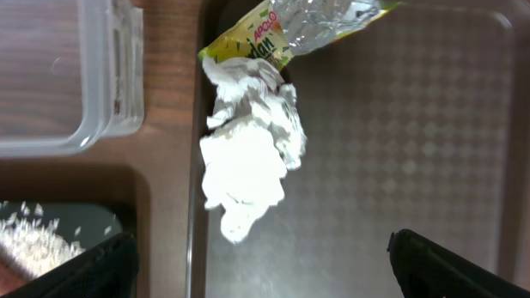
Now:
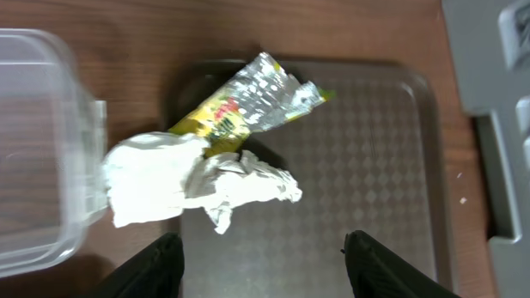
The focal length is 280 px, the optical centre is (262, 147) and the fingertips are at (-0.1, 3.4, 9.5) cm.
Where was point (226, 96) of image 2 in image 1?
[268, 12]
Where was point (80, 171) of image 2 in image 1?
[110, 71]
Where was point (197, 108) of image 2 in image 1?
[237, 25]
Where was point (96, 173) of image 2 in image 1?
[131, 82]
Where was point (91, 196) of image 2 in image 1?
[120, 98]
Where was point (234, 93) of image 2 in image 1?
[278, 8]
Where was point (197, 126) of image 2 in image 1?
[235, 46]
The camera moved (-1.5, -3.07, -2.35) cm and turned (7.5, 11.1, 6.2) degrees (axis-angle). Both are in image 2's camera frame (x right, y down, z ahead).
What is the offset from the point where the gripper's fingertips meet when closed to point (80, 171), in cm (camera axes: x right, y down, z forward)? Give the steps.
In image 1: (110, 71)
Lens distortion: small
Without the rotation = (110, 71) rotated by (-7.5, -11.1, -6.2) degrees = (29, 123)
Shift in x = 29 - 80 = -51 px
Pixels from centre = 29 - 262 = -233 px
Depth = (focal length × move right - pixels from centre × move ahead) / shift = (280 × (-1.5) - (-233) × (-2.35)) / (-51) = (-420 - 547.55) / (-51) = -967.55 / (-51) = 19.0 cm
Right of the camera ≈ -12.5 cm
Down from the camera ≈ 1.6 cm
Offset = (right, down, depth) - fingertips = (-12.5, 1.6, 19.0) - (-0.1, 3.4, 9.5) = (-12.4, -1.8, 9.5) cm
Between the fingers? no
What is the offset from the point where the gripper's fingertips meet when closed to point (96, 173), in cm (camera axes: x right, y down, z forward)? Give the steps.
In image 1: (131, 82)
Lens distortion: small
Without the rotation = (131, 82) rotated by (-7.5, -11.1, -6.2) degrees = (56, 133)
Shift in x = 56 - 96 = -40 px
Pixels from centre = 56 - 262 = -206 px
Depth = (focal length × move right - pixels from centre × move ahead) / shift = (280 × (-1.5) - (-206) × (-2.35)) / (-40) = (-420 - 484.1) / (-40) = -904.1 / (-40) = 22.6 cm
Right of the camera = (x - centre x) × depth / focal length = (96 - 262) × 22.6 / 280 = -13.4 cm
Down from the camera = (y - centre y) × depth / focal length = (173 - 147) × 22.6 / 280 = 2.1 cm
Offset = (right, down, depth) - fingertips = (-13.4, 2.1, 22.6) - (-0.1, 3.4, 9.5) = (-13.3, -1.3, 13.1) cm
Between the fingers? no
